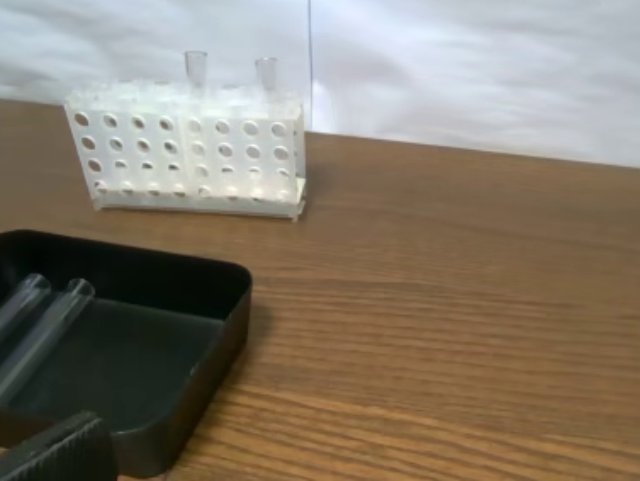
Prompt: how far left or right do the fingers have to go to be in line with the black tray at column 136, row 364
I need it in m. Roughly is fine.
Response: 0.16 m left, roughly.

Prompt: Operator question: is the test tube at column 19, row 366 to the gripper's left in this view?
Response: Yes

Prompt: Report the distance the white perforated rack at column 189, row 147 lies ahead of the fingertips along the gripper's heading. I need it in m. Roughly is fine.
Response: 0.35 m more.

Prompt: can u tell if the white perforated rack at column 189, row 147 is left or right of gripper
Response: Left for the white perforated rack at column 189, row 147.

